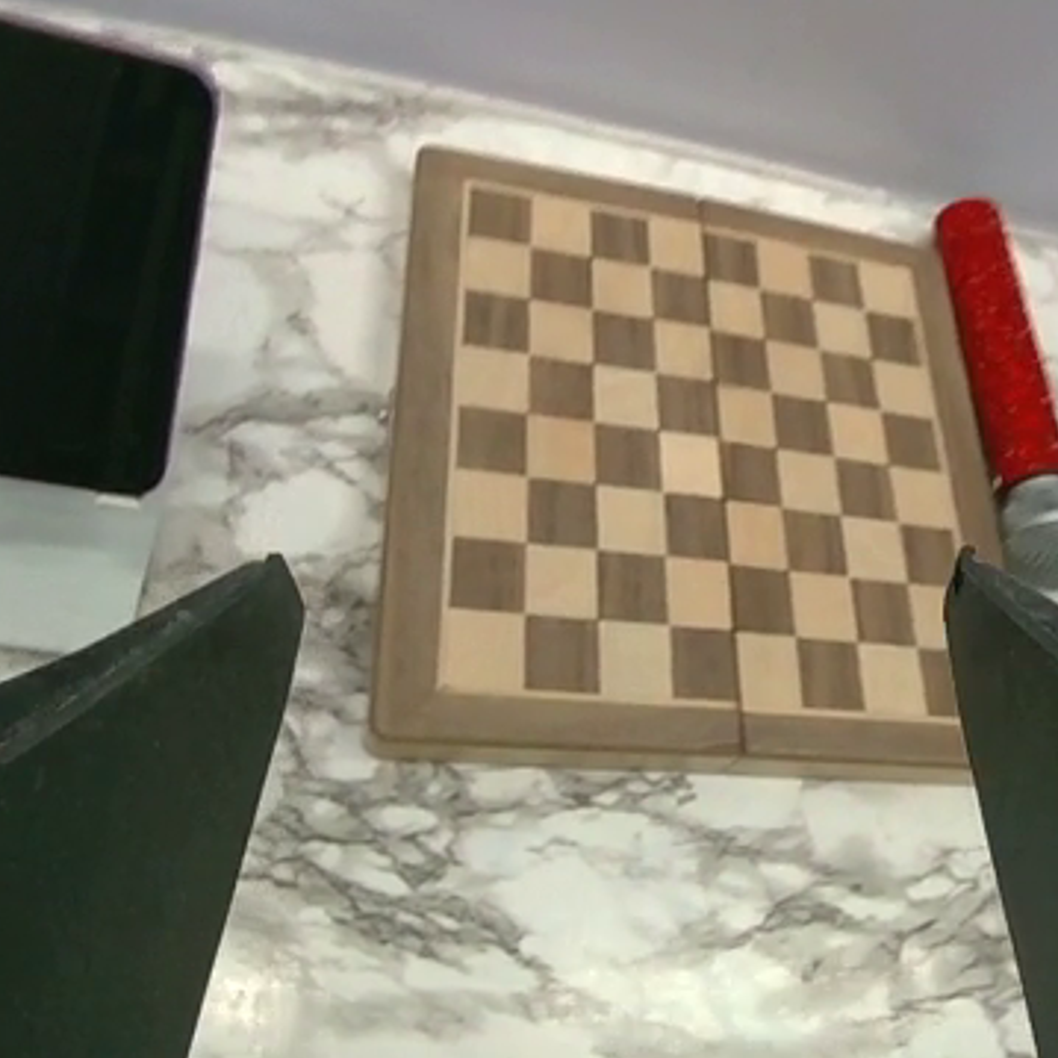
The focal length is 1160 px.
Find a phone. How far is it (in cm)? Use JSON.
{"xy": [81, 145], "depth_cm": 34.1}
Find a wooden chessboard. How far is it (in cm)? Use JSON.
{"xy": [691, 478], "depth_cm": 51.1}
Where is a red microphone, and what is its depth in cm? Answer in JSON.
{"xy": [1050, 523], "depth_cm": 54.5}
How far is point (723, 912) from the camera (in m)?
0.449
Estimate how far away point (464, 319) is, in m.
0.513
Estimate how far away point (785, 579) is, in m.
0.502
